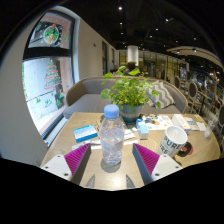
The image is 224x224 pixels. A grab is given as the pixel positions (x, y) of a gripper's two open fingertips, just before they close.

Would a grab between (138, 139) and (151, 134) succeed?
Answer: No

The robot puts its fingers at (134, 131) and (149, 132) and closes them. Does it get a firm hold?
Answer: Yes

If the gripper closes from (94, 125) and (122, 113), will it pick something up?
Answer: Yes

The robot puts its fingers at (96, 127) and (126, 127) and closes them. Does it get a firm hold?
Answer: No

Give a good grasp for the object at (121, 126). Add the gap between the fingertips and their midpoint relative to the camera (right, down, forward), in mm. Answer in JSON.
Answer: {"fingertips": [[98, 122], [125, 122]], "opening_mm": 58, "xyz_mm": [0, 24, 187]}

